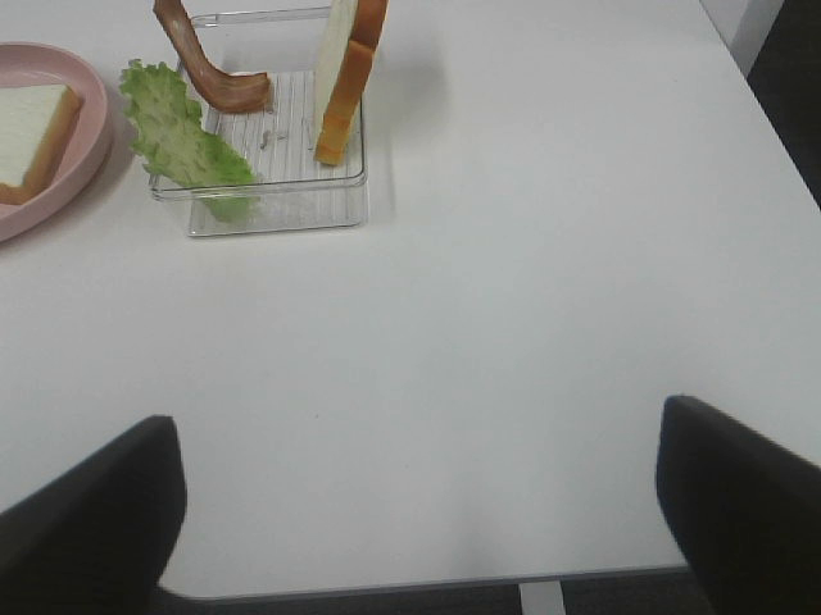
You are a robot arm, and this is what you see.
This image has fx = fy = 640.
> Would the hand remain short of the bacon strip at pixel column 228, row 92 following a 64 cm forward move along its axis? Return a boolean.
False
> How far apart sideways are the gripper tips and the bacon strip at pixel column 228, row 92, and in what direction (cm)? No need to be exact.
Left by 13 cm.
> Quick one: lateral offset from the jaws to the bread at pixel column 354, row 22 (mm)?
Left by 26 mm.
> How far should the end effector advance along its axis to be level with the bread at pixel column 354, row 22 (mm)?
304 mm.
